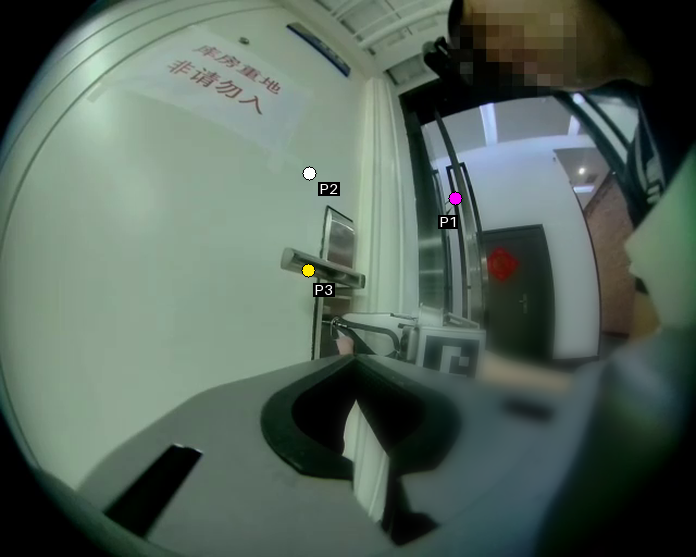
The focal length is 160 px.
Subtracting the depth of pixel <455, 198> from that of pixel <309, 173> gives -127.9 cm.
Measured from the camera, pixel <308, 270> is 16.5 cm away.
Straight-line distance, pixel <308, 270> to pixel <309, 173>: 19.1 cm.
